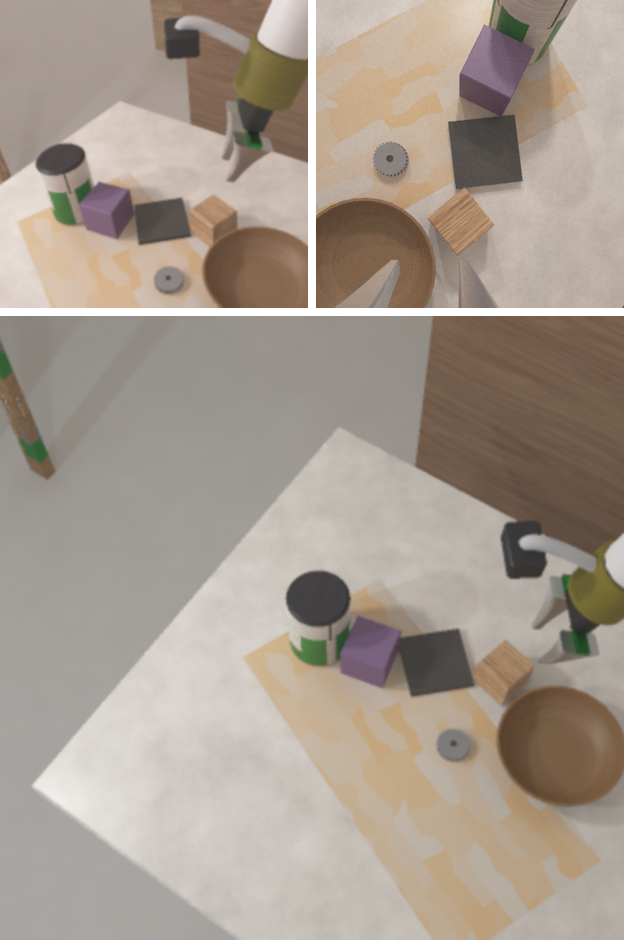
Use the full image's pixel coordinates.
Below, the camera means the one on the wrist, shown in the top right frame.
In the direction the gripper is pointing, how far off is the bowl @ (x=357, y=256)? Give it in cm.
11.3 cm more.
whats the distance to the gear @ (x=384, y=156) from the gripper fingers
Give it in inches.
6.5 in away.
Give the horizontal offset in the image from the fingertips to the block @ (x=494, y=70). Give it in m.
Something like 0.051 m to the right.
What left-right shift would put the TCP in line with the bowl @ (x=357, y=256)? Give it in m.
Roughly 0.098 m to the left for the bowl @ (x=357, y=256).
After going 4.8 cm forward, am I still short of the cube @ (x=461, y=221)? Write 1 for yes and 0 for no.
1
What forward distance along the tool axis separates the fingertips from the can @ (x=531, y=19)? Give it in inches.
It's 4.7 in.
